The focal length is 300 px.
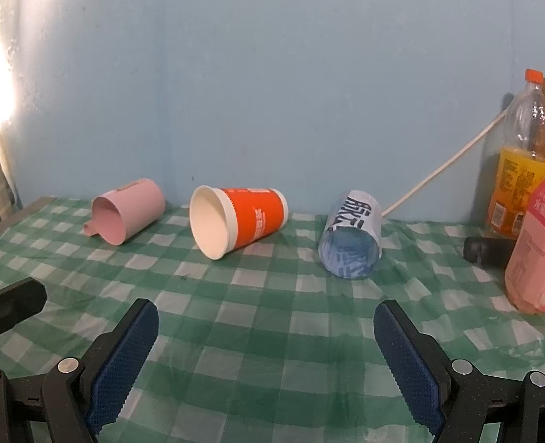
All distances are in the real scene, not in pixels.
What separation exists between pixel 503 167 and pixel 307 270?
321 millimetres

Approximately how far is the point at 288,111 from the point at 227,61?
12.0 cm

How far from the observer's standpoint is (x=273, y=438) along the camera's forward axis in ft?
0.545

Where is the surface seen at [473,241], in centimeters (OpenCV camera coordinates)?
(26.4, 2.6, 33.6)

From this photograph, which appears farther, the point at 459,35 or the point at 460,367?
the point at 459,35

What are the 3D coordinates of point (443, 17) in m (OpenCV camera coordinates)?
(0.248, -0.296, 0.314)

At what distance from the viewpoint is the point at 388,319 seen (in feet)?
0.327

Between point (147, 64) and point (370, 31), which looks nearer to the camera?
point (370, 31)

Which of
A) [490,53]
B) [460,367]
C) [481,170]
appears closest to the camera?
[460,367]

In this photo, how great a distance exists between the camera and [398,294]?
29.5 cm

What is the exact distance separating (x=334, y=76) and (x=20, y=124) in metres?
0.695

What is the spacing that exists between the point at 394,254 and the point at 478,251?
11.9 cm

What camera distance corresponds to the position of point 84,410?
0.055 m

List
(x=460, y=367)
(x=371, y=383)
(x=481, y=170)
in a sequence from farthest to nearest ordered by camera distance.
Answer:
1. (x=481, y=170)
2. (x=371, y=383)
3. (x=460, y=367)

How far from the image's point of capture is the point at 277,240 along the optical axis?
15.92 inches

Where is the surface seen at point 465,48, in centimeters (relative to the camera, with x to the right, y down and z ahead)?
(28.6, -25.6, 32.7)

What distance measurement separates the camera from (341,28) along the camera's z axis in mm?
355

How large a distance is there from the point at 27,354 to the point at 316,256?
13.70 inches

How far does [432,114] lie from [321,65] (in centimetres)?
17.9

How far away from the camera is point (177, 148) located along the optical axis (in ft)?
1.562

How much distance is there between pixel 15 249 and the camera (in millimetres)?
363

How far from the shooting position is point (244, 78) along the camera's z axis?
41.0 cm

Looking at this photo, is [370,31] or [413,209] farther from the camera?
[413,209]
